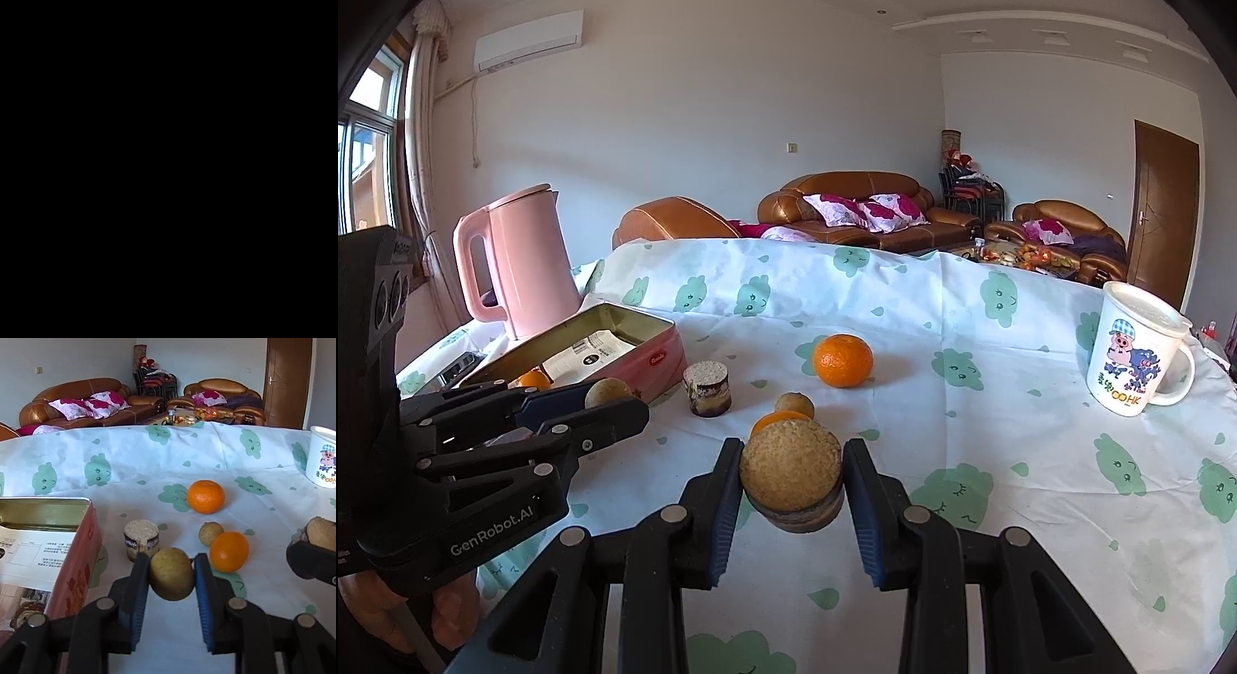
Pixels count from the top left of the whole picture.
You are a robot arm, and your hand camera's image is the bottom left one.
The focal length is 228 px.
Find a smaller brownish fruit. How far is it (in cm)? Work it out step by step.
Location: (210, 533)
Endpoints: (200, 541), (218, 523)
Size in the image = √((218 - 200)² + (541 - 523)²) = 25 px
Real size ≈ 2.6 cm
Distance from the camera = focal length · real size / size in the image = 228 · 2.6 / 25 = 23.7 cm
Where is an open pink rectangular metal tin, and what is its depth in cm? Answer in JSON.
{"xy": [74, 576], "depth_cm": 15.0}
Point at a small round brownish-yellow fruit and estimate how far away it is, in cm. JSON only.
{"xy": [172, 573], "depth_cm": 10.2}
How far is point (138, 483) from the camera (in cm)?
33.9
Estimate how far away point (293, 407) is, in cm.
358.5
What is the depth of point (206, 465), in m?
0.39
